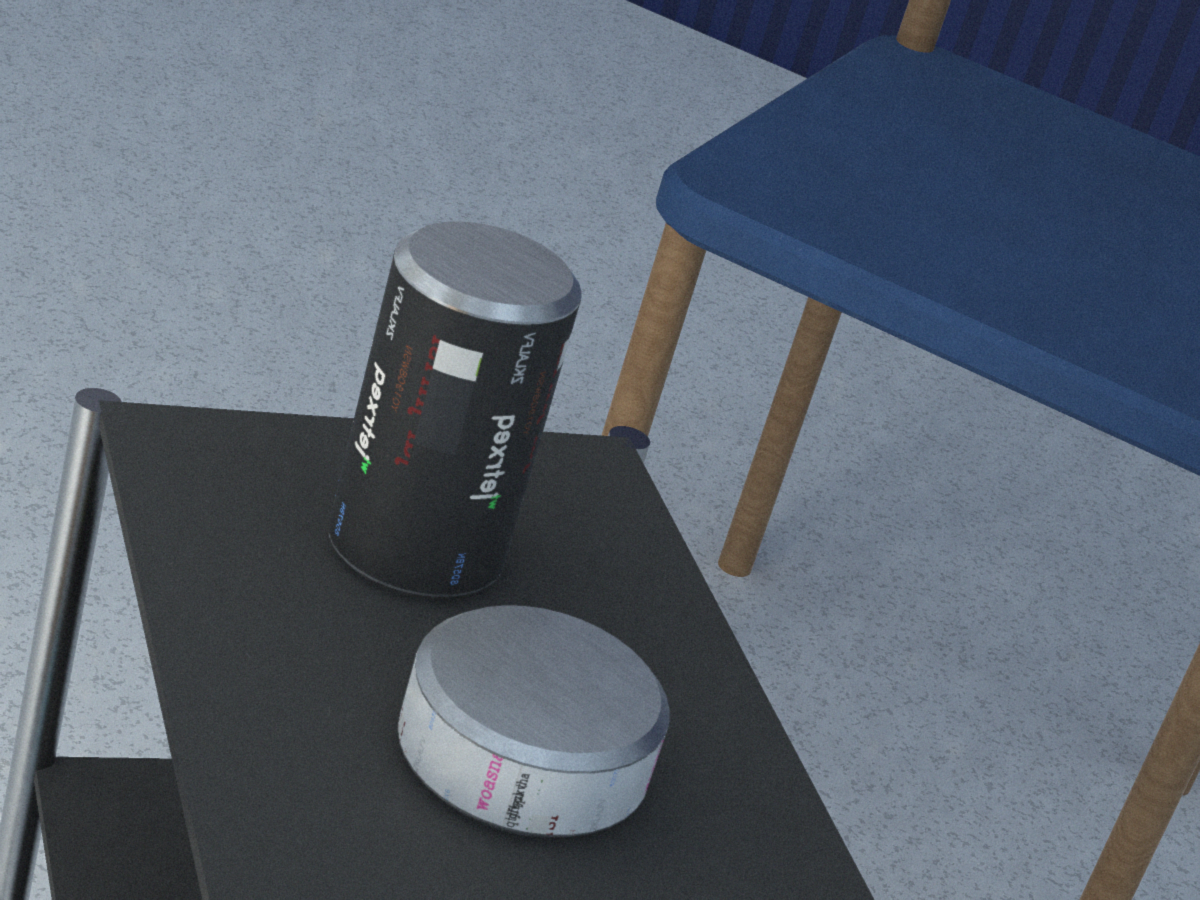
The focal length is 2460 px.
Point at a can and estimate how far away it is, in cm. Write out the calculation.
Pixel: (452, 408)
Edge pixels: (407, 595), (499, 227)
Size in the image = √((499 − 407)² + (595 − 227)²) = 379 px
Physical size ≈ 13.4 cm
Distance = focal length × physical size ÷ size in the image = 2460 × 13.4 ÷ 379 = 87.0 cm
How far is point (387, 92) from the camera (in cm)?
261.5
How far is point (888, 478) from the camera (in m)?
2.175
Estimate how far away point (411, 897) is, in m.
0.744
